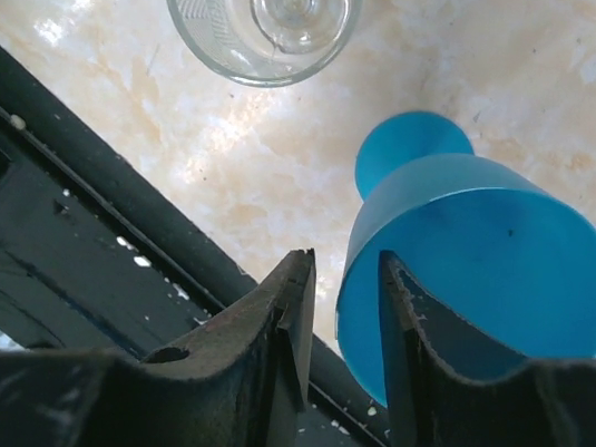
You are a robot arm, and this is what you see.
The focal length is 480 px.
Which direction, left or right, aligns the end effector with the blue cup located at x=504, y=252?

Right, I think.

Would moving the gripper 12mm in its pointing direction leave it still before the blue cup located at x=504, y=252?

yes

